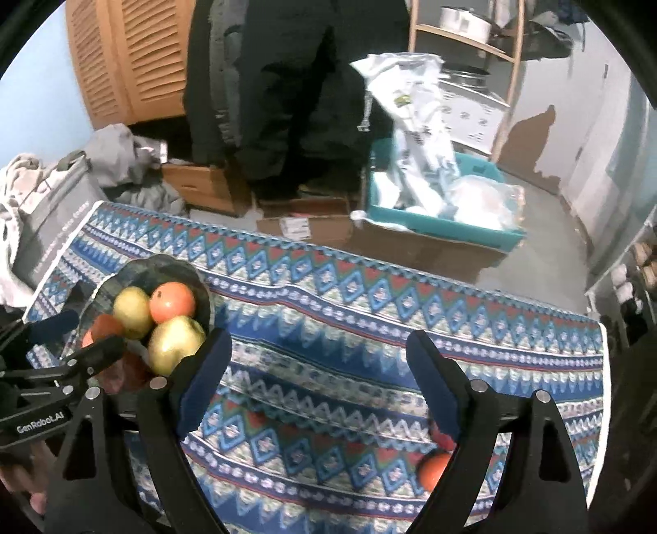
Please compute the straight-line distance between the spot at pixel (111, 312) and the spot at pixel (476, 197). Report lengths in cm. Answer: 70.4 cm
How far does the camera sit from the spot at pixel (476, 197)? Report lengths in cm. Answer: 43.6 cm
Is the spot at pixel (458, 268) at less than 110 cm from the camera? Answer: yep
